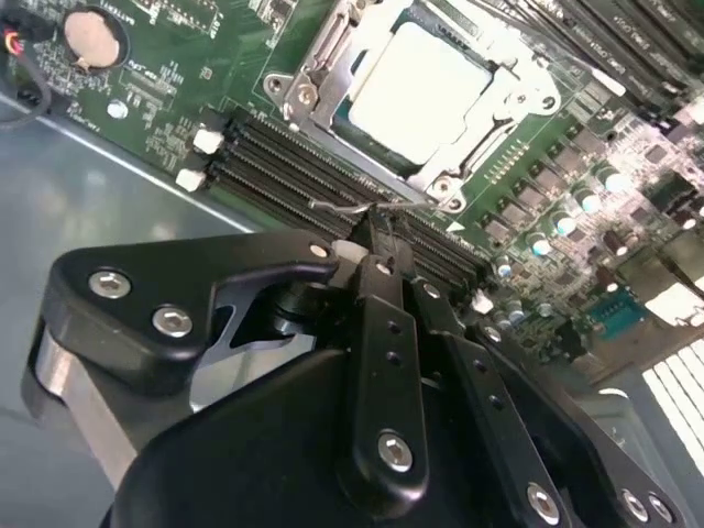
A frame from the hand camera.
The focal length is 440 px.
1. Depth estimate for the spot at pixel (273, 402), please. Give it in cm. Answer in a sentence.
The z-distance from the camera to the spot at pixel (273, 402) is 6.9 centimetres.
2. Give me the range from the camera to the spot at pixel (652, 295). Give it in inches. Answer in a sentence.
The spot at pixel (652, 295) has a depth from the camera of 7.6 inches.
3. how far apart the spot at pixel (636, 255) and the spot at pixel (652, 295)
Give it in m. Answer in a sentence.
The spot at pixel (636, 255) and the spot at pixel (652, 295) sit about 0.025 metres from each other.
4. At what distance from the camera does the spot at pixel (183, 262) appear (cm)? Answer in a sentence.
The spot at pixel (183, 262) is at a depth of 8.3 centimetres.
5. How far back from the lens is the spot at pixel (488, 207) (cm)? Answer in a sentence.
Along the camera's viewing axis, the spot at pixel (488, 207) is 20.1 centimetres out.
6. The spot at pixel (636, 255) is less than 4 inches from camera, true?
No
